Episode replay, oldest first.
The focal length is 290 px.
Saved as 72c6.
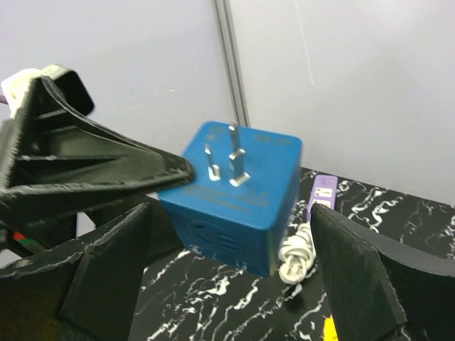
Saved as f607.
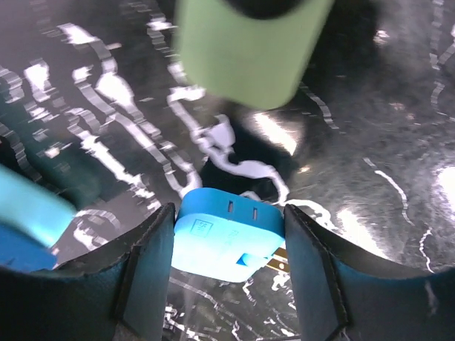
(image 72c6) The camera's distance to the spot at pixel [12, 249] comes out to 14.2 cm.
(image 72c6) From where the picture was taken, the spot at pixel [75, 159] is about 14.3 cm away.
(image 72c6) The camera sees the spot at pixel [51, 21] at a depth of 50.4 cm.
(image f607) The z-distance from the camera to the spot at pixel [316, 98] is 13.4 cm.
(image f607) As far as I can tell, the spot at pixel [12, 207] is 19.9 cm from the camera.
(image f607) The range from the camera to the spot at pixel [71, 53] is 15.3 cm.
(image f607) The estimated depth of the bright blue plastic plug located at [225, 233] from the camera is 14.1 cm.
